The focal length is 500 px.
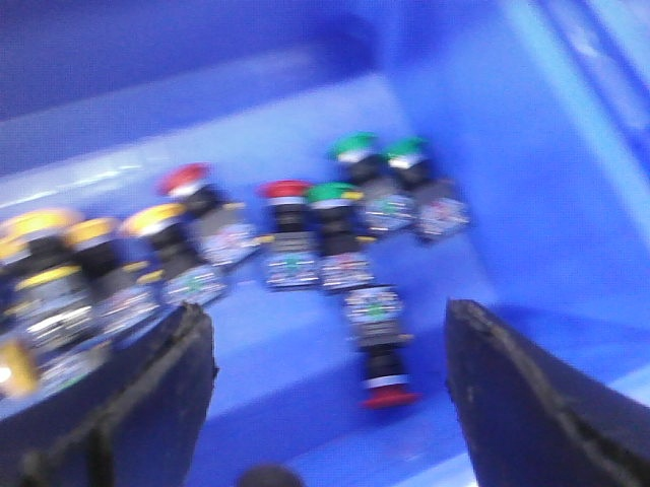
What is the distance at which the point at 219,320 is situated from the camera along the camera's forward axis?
0.35 meters

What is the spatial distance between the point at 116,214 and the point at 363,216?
0.18 m

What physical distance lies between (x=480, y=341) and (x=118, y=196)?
0.33m

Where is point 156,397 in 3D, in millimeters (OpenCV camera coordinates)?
(-29, 30, 86)

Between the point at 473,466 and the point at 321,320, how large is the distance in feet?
0.83

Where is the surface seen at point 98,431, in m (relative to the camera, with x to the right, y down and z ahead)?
(-0.031, 0.029, 0.068)

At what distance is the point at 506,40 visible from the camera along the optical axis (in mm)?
270

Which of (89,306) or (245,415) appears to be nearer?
(89,306)

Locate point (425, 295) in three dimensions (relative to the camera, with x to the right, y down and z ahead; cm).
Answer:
(7.4, 5.6, 37.0)

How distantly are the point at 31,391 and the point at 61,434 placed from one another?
286 millimetres

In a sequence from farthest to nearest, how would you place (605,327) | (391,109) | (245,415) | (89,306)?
1. (391,109)
2. (245,415)
3. (89,306)
4. (605,327)

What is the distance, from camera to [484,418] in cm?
9.8

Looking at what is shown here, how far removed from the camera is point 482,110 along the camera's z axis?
0.31 meters

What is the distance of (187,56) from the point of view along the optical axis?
0.38 meters

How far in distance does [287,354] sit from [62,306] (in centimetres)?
14.5

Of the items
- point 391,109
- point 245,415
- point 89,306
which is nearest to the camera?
point 89,306

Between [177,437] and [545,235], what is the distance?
255 mm

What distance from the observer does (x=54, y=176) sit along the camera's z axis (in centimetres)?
36.5

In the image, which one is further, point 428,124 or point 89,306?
point 428,124

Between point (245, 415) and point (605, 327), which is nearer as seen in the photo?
point (605, 327)

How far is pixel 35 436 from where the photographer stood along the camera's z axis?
0.07 m

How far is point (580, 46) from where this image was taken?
0.28m

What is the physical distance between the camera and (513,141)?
0.963 ft
